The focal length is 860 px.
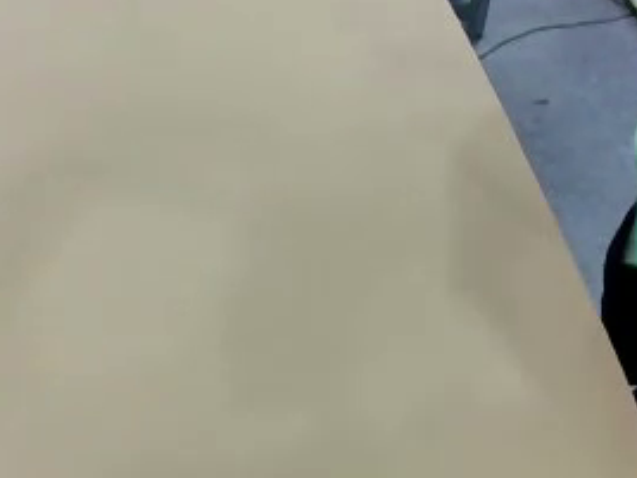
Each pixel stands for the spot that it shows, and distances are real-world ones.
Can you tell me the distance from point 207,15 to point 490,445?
542 mm

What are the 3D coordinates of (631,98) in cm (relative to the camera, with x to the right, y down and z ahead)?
(85.1, -40.0, 224.0)

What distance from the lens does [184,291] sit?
2.405 feet

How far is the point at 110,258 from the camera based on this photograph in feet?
2.433

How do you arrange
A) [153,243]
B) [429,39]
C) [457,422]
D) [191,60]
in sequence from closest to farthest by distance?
[457,422] → [153,243] → [191,60] → [429,39]

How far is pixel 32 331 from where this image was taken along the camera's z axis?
695 mm

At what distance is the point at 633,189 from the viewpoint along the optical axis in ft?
6.758

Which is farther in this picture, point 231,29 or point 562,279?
point 231,29

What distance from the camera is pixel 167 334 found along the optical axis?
0.709 m

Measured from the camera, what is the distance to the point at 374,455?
672mm

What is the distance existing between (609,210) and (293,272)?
1458mm

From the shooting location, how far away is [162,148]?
813mm

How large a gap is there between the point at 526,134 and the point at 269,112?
4.553 ft

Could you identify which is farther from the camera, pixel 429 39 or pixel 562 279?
pixel 429 39

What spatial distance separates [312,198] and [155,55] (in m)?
0.238

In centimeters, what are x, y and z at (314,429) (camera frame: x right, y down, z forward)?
(-0.3, 15.2, 67.9)

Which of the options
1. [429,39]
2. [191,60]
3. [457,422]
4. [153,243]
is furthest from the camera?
[429,39]

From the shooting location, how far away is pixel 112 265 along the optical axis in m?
0.738

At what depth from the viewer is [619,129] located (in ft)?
7.109

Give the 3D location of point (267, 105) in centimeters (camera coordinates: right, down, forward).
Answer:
(-5.0, -13.4, 85.6)

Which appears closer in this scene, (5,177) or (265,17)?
(5,177)

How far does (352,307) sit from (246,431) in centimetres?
14.7

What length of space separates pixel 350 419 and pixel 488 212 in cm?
25.7
